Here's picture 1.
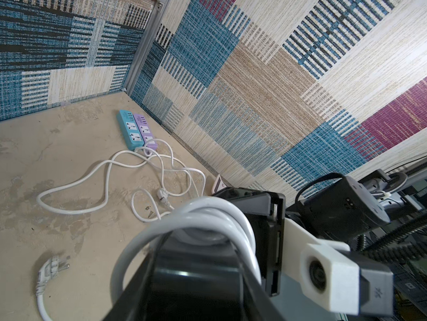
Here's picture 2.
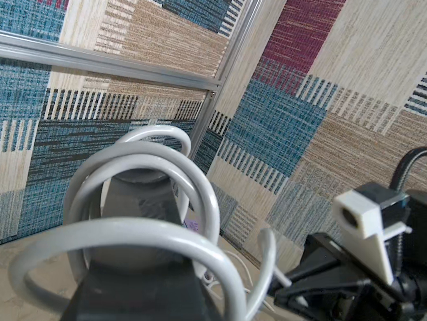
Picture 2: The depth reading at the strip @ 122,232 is seven centimetres.
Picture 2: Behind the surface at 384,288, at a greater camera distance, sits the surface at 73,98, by fourteen centimetres.
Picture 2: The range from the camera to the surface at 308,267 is thirty-four centimetres.
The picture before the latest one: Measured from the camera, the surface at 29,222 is thirty-one centimetres away.
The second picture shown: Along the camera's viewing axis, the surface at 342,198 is thirty-one centimetres out.
